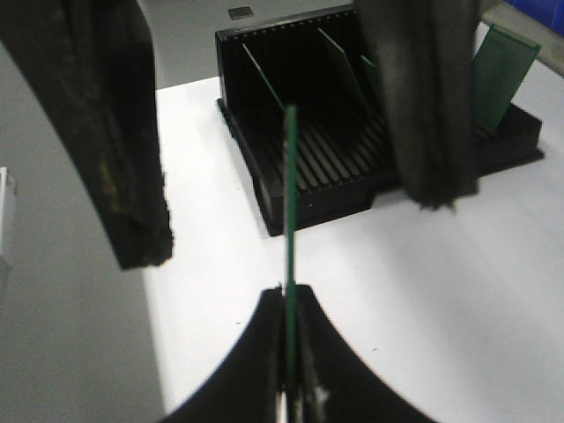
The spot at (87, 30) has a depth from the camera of 0.07 m.
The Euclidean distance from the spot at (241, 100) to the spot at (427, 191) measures 0.38 m.
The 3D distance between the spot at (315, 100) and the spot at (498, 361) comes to 0.28 m.
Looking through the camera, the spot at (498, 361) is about 0.29 m away.
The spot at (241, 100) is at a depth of 0.45 m.
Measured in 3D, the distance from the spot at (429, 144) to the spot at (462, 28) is 0.02 m.
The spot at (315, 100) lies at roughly 0.45 m from the camera.
